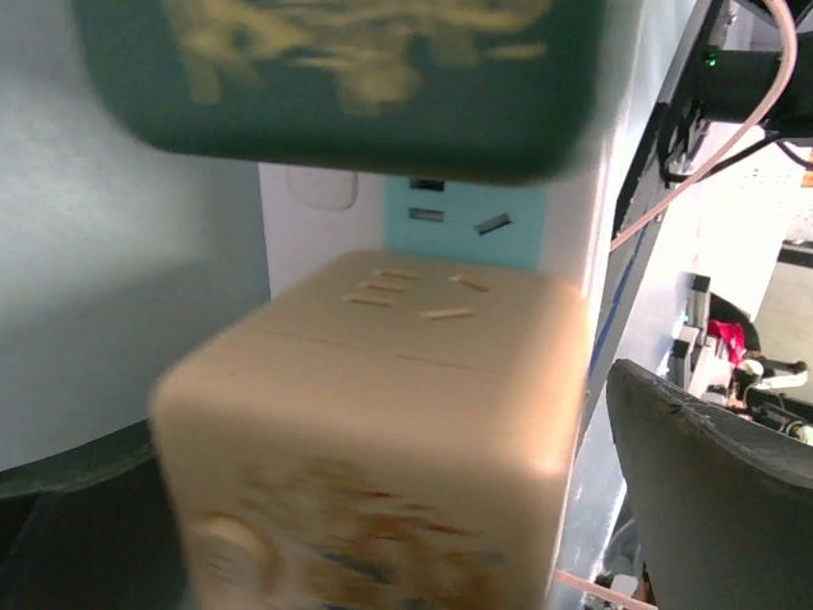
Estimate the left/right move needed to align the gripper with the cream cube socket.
left by 9 millimeters
